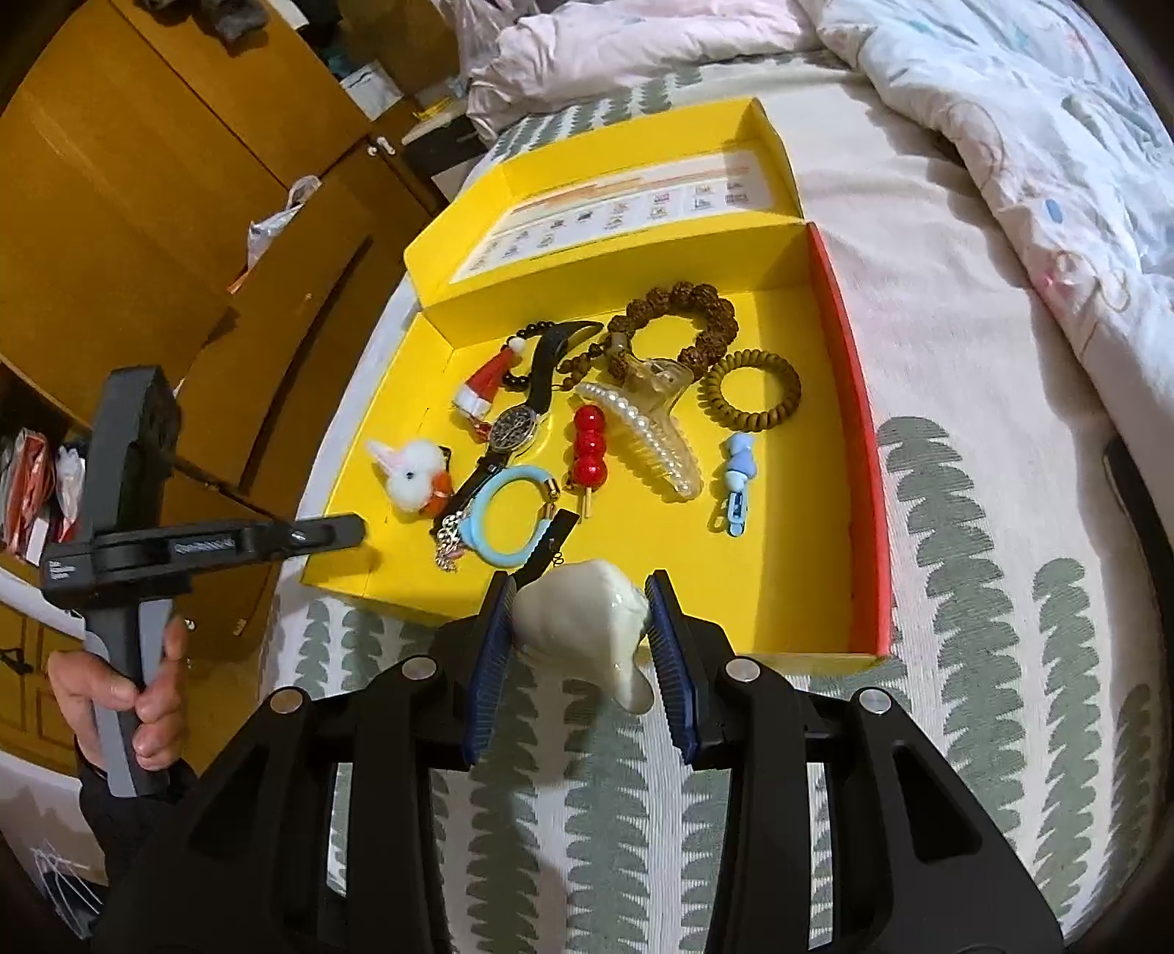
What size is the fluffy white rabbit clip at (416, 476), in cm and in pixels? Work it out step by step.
Actual span ≈ 5.3 cm
Edges: (403, 446), (435, 517)
Span in the image = √((435 − 403)² + (517 − 446)²) = 78 px
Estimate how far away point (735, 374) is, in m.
0.257
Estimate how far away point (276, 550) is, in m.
0.169
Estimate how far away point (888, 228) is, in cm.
25.9
